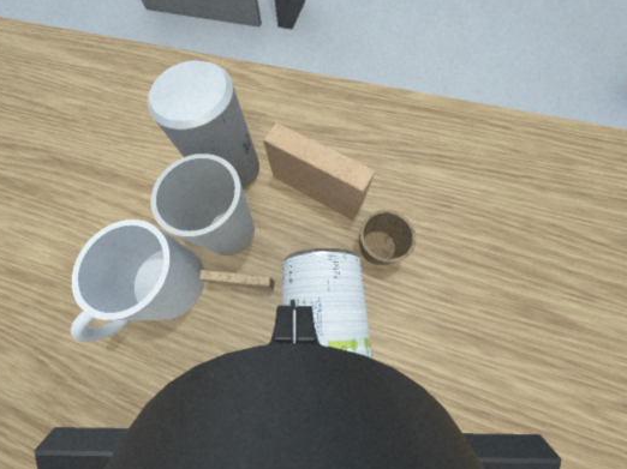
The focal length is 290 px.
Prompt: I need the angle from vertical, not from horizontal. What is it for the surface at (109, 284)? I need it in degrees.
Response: 1 deg.

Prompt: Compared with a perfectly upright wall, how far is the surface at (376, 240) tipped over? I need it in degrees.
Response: 90 deg.

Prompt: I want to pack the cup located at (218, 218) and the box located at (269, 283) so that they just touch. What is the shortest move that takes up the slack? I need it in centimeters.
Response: 2 cm.

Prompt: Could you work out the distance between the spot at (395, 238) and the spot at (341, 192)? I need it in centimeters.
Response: 7 cm.

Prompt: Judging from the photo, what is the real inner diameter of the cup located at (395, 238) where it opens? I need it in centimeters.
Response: 4 cm.

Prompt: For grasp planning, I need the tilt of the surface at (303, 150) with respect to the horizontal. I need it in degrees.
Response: 1 deg.

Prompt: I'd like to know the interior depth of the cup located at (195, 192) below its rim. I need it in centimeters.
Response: 9 cm.

